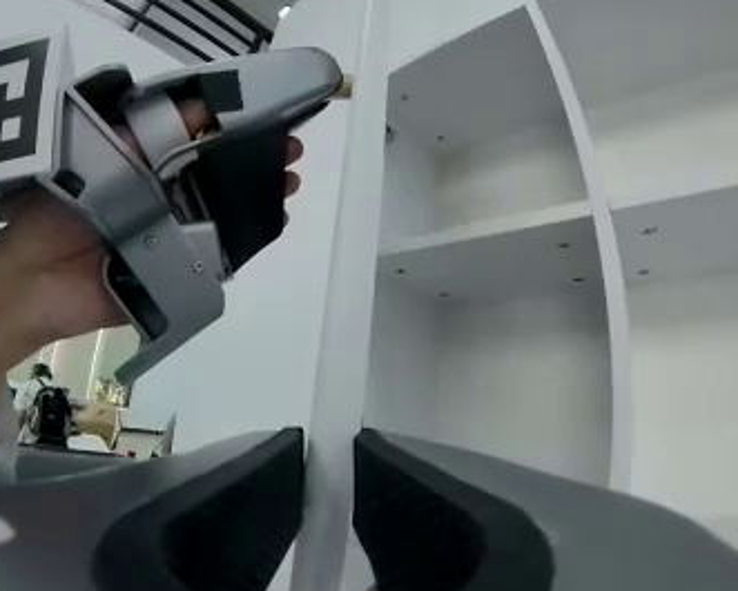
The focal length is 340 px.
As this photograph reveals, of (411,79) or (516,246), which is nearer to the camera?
(516,246)

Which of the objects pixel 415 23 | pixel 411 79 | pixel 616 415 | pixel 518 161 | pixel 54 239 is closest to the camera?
pixel 54 239

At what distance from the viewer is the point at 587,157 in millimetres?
255

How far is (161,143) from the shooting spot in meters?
0.114

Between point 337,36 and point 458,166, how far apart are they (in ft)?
3.409

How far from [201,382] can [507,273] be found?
3.759 feet

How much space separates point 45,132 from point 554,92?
62.2 centimetres

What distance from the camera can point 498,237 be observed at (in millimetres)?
308

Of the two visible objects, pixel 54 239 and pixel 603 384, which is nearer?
pixel 54 239

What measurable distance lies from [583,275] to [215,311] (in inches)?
16.33

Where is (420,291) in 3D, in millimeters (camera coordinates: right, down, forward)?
(77, -6, 505)

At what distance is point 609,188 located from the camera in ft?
1.477

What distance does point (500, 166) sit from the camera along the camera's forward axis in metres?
0.564

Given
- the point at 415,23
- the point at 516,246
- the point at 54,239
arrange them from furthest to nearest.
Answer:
1. the point at 415,23
2. the point at 516,246
3. the point at 54,239

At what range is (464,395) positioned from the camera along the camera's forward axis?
0.515 metres

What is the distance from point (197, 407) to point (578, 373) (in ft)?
3.936

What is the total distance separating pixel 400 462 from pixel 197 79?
160 mm

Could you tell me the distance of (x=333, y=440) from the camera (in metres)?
0.111

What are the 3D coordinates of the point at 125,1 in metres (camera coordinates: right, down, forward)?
(-1.379, -1.721, 1.238)

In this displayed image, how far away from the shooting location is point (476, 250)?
34.3 centimetres

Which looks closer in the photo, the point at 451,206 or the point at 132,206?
the point at 132,206

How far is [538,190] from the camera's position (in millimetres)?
513

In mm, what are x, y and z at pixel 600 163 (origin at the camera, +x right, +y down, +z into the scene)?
(372, -201, 464)
